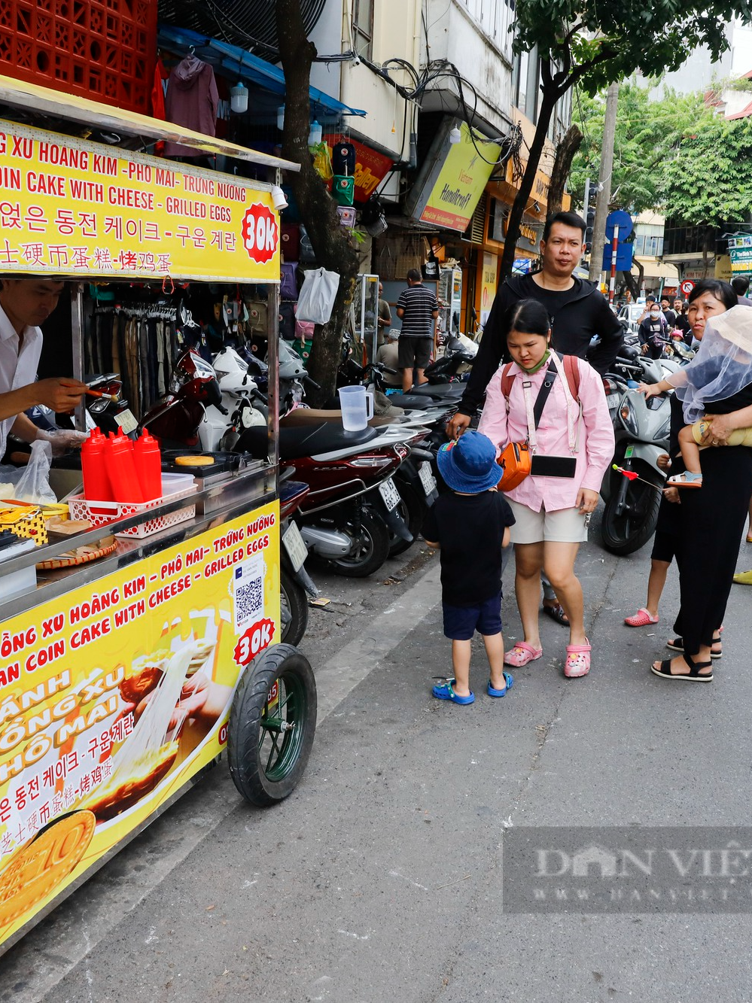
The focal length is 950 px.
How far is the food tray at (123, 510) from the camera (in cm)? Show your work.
Endpoints: (69, 512), (195, 490)
True span ≈ 35.7 cm
Apparent span = √((195 - 69)² + (512 - 490)²) = 128 px
Depth = focal length × true span / apparent span = 950 × 35.7 / 128 = 265.0 cm
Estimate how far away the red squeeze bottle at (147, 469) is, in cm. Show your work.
Endpoints: (144, 429), (151, 500)
True span ≈ 20.6 cm
Apparent span = √((151 - 144)² + (500 - 429)²) = 71 px
Depth = focal length × true span / apparent span = 950 × 20.6 / 71 = 275.6 cm
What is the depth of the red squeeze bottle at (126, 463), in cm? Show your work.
Endpoints: (119, 432), (131, 502)
True span ≈ 19.9 cm
Apparent span = √((131 - 119)² + (502 - 432)²) = 71 px
Depth = focal length × true span / apparent span = 950 × 19.9 / 71 = 266.3 cm
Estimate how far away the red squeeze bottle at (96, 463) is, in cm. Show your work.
Endpoints: (93, 428), (98, 500)
True span ≈ 20.5 cm
Apparent span = √((98 - 93)² + (500 - 428)²) = 72 px
Depth = focal length × true span / apparent span = 950 × 20.5 / 72 = 270.5 cm
